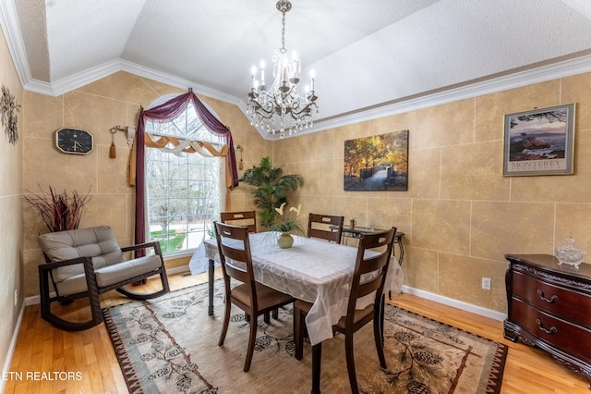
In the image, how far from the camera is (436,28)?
2.39m

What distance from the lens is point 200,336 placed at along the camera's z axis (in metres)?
2.26

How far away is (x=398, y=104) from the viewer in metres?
3.33

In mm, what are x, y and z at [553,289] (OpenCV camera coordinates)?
(1994, 710, 1952)

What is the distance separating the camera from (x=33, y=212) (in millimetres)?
2844

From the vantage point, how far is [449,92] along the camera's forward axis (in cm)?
292

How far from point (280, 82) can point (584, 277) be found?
109 inches

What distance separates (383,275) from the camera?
5.94 feet

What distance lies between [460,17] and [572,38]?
890mm

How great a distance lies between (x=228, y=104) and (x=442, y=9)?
3368 millimetres

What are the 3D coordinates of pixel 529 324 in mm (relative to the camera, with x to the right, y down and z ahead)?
(1965, 1066, 2121)

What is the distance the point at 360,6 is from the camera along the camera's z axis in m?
2.30

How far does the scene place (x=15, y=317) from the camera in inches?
86.4

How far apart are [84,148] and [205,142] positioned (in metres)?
1.54

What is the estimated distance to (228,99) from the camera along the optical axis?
4.46 m

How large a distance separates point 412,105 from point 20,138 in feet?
14.6

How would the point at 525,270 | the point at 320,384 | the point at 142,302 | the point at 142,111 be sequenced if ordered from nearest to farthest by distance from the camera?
1. the point at 320,384
2. the point at 525,270
3. the point at 142,302
4. the point at 142,111

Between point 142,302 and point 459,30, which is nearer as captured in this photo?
point 459,30

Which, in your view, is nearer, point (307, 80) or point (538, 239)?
point (538, 239)

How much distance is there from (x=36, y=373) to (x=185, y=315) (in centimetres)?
109

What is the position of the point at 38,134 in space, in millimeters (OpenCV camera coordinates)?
(-2909, -705, 2857)

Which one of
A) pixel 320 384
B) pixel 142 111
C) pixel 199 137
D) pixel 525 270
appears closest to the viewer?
pixel 320 384

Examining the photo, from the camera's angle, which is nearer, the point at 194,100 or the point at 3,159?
the point at 3,159
